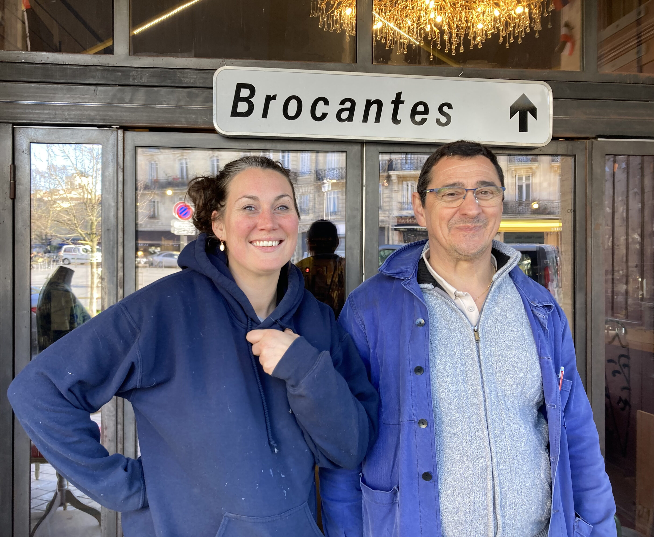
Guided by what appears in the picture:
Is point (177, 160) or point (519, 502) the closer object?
point (519, 502)

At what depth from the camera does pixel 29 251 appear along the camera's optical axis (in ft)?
7.99

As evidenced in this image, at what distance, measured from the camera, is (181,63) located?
8.18 ft

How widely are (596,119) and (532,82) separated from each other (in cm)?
44

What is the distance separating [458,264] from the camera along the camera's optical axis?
1.71m

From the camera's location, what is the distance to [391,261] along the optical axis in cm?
180

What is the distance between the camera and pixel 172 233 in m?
2.57

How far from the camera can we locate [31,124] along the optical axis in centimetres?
244

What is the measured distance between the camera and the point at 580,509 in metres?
1.68

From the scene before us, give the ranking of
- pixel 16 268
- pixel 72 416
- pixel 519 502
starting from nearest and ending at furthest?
pixel 72 416, pixel 519 502, pixel 16 268

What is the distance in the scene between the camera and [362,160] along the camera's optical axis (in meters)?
2.62

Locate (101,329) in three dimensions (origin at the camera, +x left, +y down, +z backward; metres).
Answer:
(0.60, 0.16, -1.29)

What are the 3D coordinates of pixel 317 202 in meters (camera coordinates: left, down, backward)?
(0.05, -0.36, -2.64)

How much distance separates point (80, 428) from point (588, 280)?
259cm

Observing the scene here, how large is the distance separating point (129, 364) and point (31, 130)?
178 centimetres

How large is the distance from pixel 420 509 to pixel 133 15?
2.65 meters

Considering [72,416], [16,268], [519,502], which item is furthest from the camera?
[16,268]

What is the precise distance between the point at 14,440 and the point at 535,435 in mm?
2413

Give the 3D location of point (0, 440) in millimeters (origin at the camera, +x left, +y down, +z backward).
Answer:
(1622, 852, -2400)

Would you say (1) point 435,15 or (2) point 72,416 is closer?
(2) point 72,416

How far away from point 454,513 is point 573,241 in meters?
1.86

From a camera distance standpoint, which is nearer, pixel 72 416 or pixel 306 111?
pixel 72 416

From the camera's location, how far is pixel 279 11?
2643 mm
